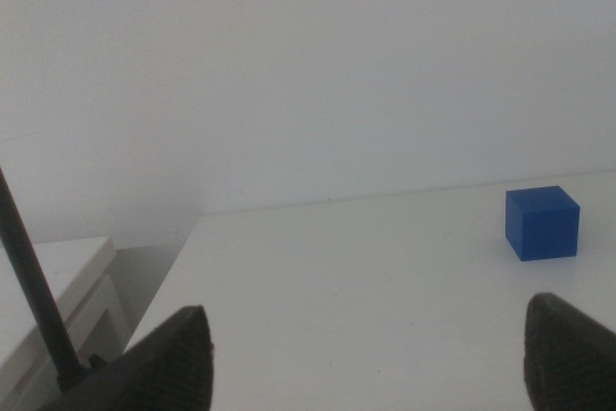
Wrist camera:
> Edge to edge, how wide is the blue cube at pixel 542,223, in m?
0.065
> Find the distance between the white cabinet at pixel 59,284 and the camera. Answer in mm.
523
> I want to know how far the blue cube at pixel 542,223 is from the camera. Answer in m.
0.461
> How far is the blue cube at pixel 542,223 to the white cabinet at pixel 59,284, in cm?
47.2
